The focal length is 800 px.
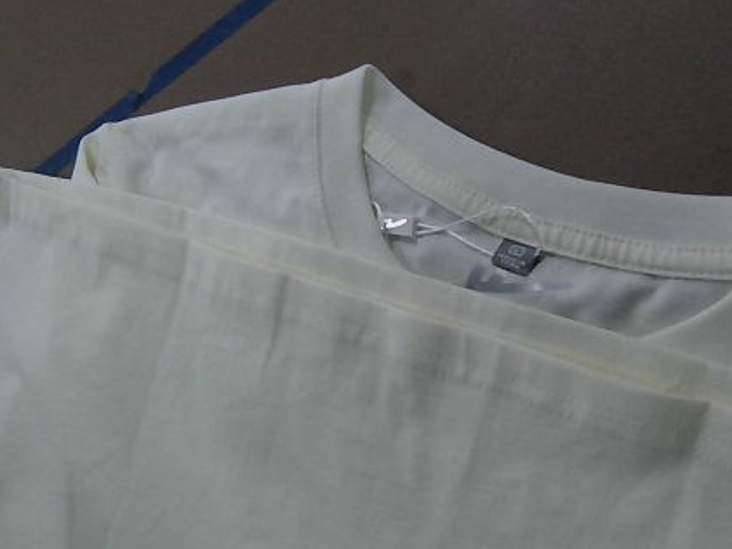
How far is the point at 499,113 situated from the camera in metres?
0.30

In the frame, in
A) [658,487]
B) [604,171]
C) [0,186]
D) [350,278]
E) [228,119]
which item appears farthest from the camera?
[0,186]

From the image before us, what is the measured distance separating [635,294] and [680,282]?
1.5 centimetres

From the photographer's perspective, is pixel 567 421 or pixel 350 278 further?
pixel 350 278

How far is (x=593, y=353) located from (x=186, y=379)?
0.550 ft

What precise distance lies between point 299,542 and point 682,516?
0.14 m

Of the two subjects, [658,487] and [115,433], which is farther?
[115,433]

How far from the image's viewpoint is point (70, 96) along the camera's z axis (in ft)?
1.28

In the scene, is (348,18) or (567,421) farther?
(348,18)

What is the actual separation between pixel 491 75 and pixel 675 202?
84 millimetres

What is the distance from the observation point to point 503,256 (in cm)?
29.0

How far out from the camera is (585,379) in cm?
27.0

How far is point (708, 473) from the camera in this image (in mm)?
251

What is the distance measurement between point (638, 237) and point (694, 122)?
0.04 metres

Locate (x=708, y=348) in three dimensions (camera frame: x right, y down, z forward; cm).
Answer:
(11.2, 2.4, 25.5)

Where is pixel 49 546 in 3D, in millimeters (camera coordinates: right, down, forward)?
(-139, 120, 366)

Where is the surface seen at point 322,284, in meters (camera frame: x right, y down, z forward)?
(-0.017, 0.004, 0.317)

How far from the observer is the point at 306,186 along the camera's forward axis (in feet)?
1.05

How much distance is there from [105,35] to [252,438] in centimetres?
20.1

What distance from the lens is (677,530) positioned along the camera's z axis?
0.826 feet

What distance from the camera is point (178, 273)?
0.34 meters

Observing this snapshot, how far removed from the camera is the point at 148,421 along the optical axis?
1.143 feet

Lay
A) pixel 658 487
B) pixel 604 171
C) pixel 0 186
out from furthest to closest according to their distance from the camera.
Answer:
pixel 0 186 > pixel 604 171 > pixel 658 487
